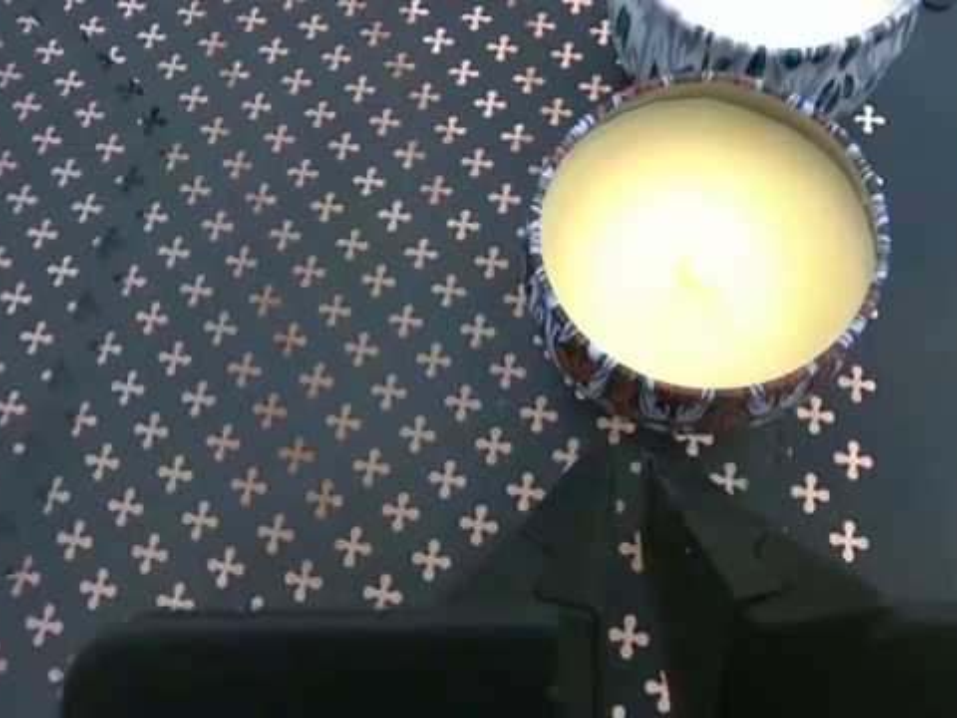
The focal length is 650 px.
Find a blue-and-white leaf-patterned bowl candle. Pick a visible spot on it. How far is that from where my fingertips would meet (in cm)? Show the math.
Where the fingertips would meet: pixel (630, 473), depth ~ 10.9 cm
Blue-and-white leaf-patterned bowl candle: pixel (704, 236), depth ~ 10.7 cm
Ahead = object depth - fingertip depth = 10.7 - 10.9 = -0.2 cm
Right of the fingertips ~ 1.2 cm
Down from the fingertips ~ -4.0 cm
Straight-line distance = sqrt(ahead**2 + right**2 + down**2) = sqrt((-0.2)**2 + 1.2**2 + (-4.0)**2) = 4.2 cm
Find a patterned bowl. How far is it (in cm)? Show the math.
Location: (664, 407)
Opposite edges: (538, 183), (866, 323)
Apparent size = sqrt((866 - 538)**2 + (323 - 183)**2) = 357 px
Real size ~ 5.7 cm
Depth = focal length * real size / apparent size = 650 * 5.7 / 357 = 10.4 cm
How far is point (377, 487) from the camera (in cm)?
13.2
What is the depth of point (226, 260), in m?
0.145
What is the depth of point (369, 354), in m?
0.139
